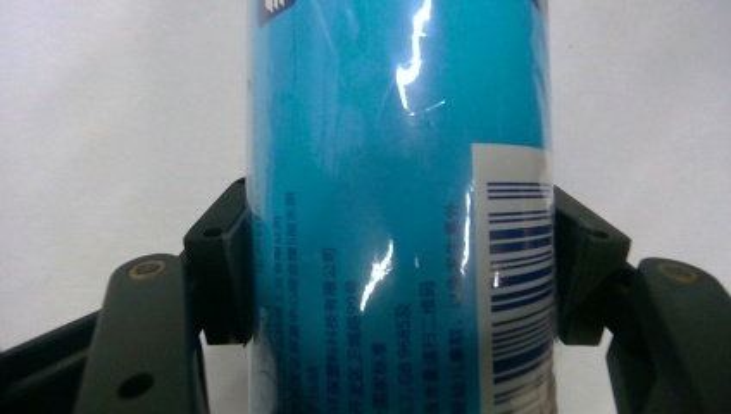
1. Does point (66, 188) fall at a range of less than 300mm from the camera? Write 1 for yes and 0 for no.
1
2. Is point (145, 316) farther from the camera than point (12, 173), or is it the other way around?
Point (12, 173)
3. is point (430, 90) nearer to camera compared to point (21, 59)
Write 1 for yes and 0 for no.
1
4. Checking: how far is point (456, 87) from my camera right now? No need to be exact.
65mm
